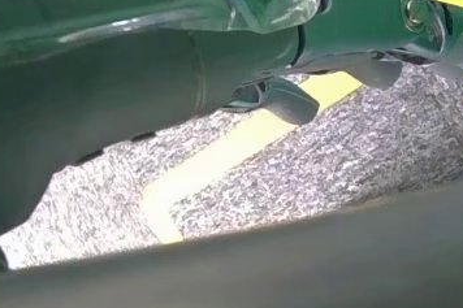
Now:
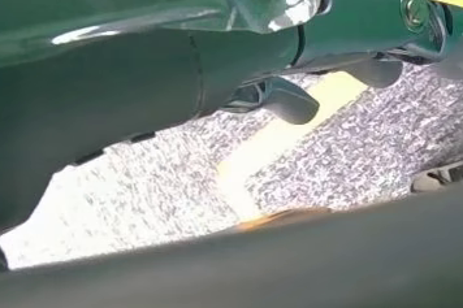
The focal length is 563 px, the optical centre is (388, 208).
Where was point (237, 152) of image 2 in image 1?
[163, 178]
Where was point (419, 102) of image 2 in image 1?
[342, 145]
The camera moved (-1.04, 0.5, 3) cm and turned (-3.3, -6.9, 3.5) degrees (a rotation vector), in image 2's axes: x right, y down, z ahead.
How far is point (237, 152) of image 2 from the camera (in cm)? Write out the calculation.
Same point in image 1: (163, 178)
Lens distortion: small
Without the rotation = (163, 178) rotated by (3.3, 6.9, -3.5) degrees = (235, 158)
Shift in y = 158 - 152 = 6 px, too small to triangulate
Depth by eye ≈ 55.7 cm
